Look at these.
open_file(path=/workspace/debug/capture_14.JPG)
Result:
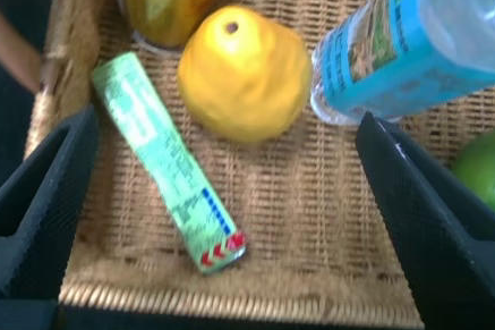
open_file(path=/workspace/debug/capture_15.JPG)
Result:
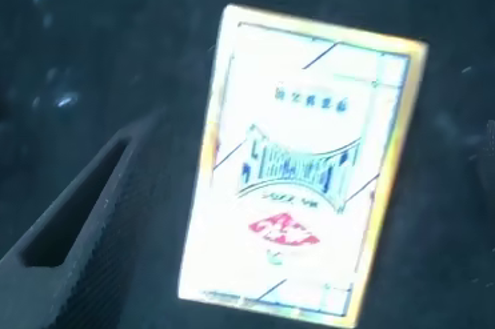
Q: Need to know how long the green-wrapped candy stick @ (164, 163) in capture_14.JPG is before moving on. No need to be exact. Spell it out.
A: One hundred thirty-one millimetres.
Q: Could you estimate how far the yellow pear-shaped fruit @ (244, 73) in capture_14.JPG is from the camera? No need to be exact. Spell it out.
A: One hundred sixty-six millimetres.
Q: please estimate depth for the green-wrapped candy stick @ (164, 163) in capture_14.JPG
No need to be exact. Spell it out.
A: One hundred ninety-nine millimetres.
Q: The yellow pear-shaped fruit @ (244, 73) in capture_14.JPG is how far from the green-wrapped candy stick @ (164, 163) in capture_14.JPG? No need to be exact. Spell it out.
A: Sixty-seven millimetres.
